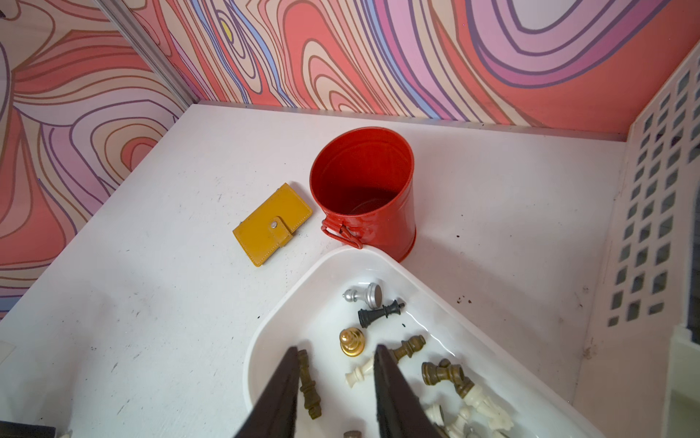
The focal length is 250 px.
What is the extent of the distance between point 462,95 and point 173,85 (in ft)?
2.281

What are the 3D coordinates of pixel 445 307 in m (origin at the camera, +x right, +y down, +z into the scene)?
(0.086, 0.066, 0.196)

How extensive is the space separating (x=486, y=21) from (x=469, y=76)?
0.060 m

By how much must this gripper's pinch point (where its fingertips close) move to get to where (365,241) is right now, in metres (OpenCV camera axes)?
(0.026, -0.030, 0.139)

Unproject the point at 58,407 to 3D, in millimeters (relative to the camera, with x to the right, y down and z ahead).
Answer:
(-373, 236, 326)

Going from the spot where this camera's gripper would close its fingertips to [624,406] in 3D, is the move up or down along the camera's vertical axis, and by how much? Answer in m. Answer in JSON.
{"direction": "down", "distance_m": 0.050}

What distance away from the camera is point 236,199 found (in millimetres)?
425

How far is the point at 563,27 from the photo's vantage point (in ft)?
0.828

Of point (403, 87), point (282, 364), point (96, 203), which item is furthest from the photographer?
point (96, 203)

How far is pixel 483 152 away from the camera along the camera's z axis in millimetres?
329

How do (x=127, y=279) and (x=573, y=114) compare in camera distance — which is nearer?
(x=573, y=114)

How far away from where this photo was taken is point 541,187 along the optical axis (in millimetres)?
283

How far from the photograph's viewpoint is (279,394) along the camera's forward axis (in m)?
0.069

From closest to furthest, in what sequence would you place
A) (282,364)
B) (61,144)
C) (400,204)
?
(282,364)
(400,204)
(61,144)

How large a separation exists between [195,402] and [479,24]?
1.700 feet

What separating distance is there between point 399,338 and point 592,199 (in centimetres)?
24.9

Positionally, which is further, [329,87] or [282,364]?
[329,87]

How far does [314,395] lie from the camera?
23.7 cm

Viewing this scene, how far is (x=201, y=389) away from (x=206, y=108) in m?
0.584

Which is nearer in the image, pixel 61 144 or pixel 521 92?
pixel 521 92

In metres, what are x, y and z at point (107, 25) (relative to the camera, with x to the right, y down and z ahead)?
(-0.492, -0.384, 0.522)

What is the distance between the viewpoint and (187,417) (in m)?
0.272

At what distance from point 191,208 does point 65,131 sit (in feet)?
1.109

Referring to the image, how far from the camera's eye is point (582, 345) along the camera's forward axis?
0.678ft

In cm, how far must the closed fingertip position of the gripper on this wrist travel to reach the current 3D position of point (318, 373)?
18.9

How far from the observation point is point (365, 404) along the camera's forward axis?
0.229 meters

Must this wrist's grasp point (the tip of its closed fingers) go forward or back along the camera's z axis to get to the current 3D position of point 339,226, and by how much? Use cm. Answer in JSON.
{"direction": "forward", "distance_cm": 12.2}
